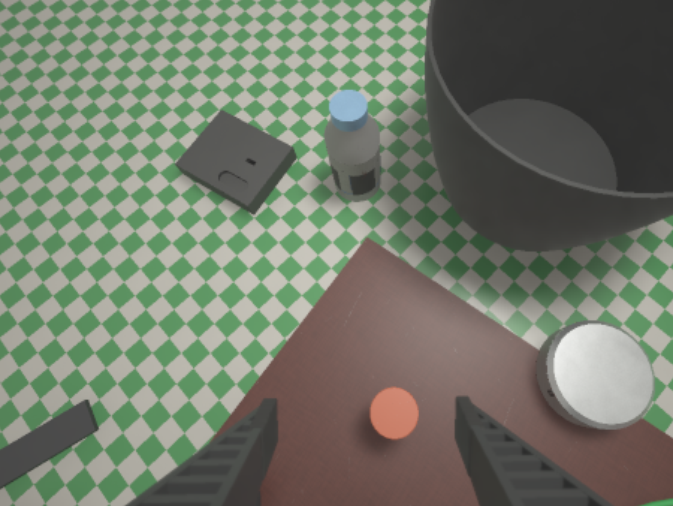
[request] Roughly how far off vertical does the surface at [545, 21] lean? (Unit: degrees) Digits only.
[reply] 10
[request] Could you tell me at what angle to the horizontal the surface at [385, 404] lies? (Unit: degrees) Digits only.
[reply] 0
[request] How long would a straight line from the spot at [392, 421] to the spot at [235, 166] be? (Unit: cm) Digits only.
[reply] 28.5
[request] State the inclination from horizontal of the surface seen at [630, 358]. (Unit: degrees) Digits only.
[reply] 0
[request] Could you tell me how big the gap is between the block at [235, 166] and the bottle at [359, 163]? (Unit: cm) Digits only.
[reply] 4.8
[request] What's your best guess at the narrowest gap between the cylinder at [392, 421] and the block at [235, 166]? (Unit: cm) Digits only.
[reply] 21.5
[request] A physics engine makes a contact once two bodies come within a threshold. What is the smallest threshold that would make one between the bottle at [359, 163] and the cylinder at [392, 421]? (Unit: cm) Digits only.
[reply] 18.5
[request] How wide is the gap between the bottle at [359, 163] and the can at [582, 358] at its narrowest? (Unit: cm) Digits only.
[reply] 21.3
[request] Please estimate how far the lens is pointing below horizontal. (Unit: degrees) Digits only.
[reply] 70
